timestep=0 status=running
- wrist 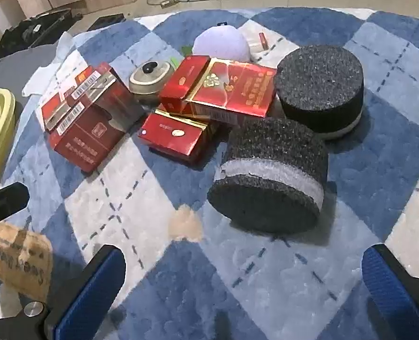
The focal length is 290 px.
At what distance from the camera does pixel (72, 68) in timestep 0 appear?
0.415 meters

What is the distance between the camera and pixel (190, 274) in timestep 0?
0.213 meters

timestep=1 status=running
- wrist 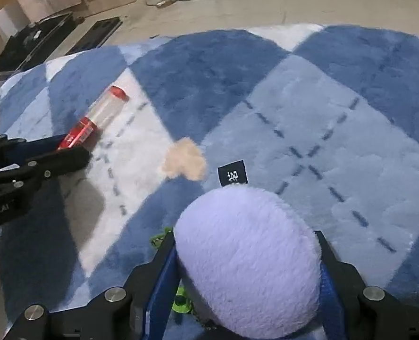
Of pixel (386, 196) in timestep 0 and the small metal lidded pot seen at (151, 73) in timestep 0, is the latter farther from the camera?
yes

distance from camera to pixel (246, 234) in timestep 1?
0.096 meters

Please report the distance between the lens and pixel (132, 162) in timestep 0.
0.283 meters

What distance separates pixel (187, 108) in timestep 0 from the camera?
0.240 meters

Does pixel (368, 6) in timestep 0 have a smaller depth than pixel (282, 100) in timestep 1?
no

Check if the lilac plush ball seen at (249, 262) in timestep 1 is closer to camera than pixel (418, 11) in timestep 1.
yes

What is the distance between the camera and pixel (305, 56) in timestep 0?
0.215 meters

